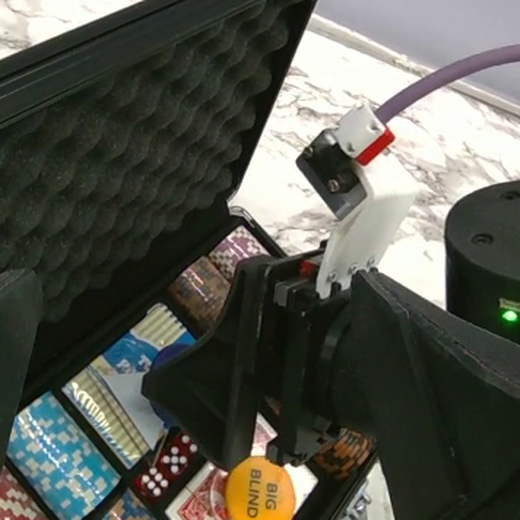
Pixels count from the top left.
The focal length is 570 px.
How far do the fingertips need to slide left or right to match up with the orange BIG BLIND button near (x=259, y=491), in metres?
Right by 0.032 m.

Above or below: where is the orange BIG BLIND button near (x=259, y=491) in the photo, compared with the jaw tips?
Below.

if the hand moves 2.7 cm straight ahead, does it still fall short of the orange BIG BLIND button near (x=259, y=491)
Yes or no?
No.

